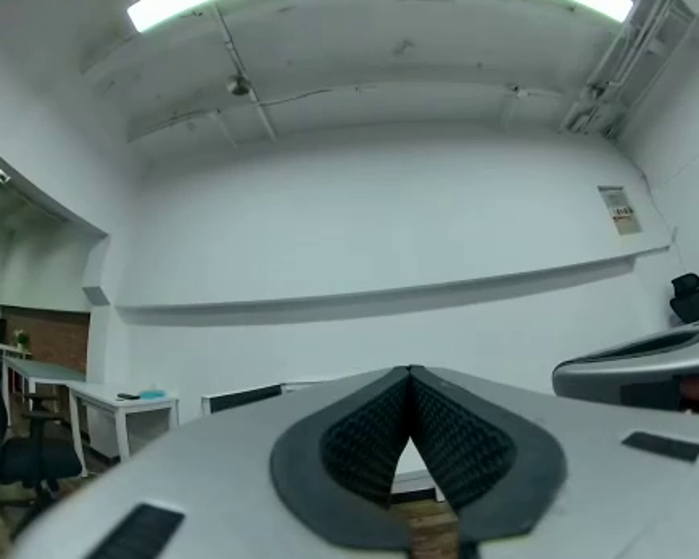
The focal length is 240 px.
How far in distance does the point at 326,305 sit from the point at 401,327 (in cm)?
54.1

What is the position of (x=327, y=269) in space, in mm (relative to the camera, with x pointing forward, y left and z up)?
(1629, 145, 63)

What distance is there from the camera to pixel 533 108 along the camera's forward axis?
1542 mm

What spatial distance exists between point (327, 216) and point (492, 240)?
119.5 cm

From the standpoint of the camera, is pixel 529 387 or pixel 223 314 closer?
pixel 529 387

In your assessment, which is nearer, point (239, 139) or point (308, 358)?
point (308, 358)

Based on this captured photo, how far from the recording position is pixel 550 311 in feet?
4.618

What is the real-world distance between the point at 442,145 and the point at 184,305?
242.2cm

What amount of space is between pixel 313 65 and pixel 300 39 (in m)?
0.239

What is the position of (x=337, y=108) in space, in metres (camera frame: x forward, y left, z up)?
(1.815, 0.161, 1.451)

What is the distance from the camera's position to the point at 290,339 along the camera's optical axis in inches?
66.78

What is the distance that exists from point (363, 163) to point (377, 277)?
967 millimetres

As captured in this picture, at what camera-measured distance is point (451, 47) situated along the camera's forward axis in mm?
1317

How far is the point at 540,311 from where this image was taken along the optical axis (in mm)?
1425

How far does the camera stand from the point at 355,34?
4.336 ft

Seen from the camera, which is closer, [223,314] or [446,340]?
[446,340]

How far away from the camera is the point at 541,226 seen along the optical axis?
1436 mm

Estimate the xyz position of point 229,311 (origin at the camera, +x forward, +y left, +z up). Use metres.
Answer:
(1.829, 0.909, -0.251)

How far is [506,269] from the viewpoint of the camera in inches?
55.58

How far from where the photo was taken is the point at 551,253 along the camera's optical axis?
1371 mm

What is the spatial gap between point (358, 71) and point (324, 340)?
6.989 feet
